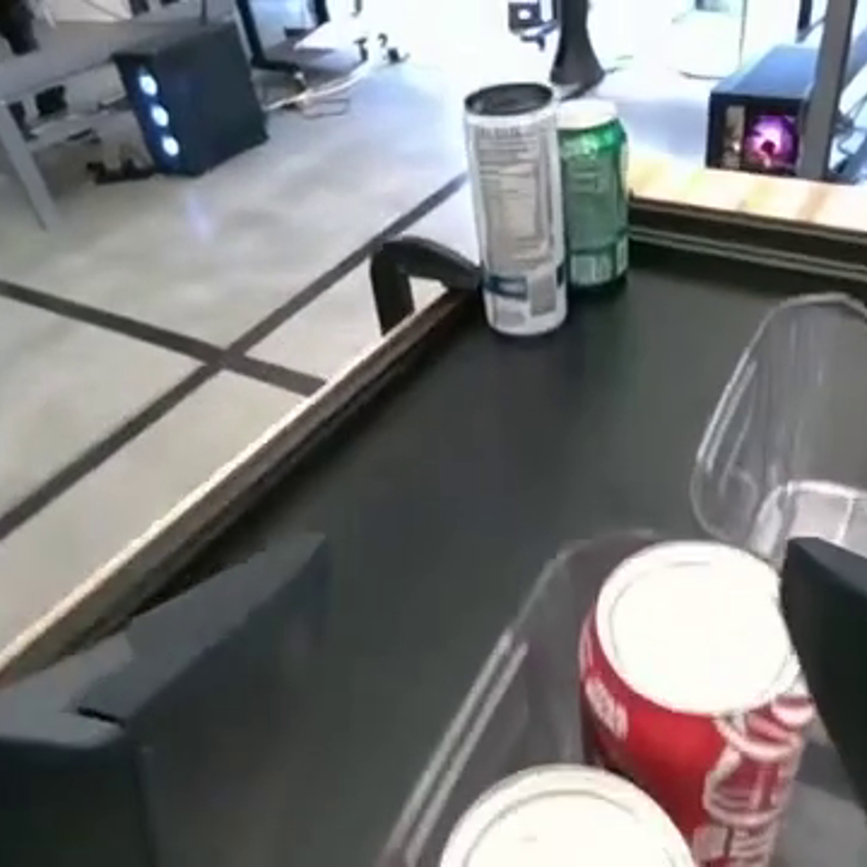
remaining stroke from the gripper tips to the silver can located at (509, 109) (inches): 15.6
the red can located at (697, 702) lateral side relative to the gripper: right
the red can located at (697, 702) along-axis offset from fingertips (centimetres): 5.9
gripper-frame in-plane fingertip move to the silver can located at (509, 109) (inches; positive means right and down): (0.1, -3.3)
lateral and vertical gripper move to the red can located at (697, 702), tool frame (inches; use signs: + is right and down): (1.6, 2.7)
